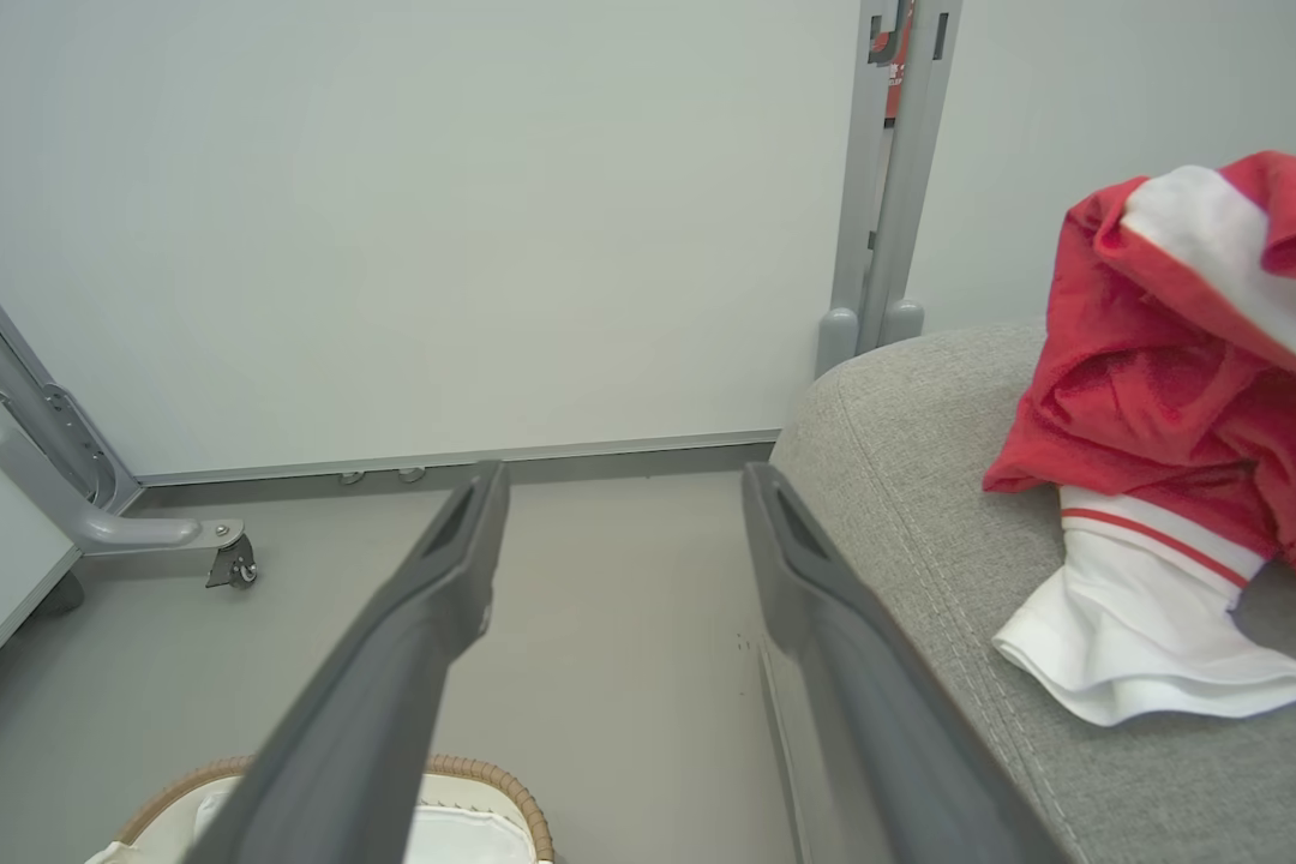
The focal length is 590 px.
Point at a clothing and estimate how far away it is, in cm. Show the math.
Pixel: (1180, 396)
Opposite edges: (1177, 168), (1177, 712)
Size in the image = 712 − 168 = 544 px
Actual size ≈ 15.8 cm
Distance from the camera = focal length × actual size / size in the image = 590 × 15.8 / 544 = 17.1 cm
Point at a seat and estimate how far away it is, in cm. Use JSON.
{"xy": [916, 480], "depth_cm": 28.4}
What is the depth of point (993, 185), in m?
0.55
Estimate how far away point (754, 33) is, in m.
0.48
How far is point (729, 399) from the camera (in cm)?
70.3
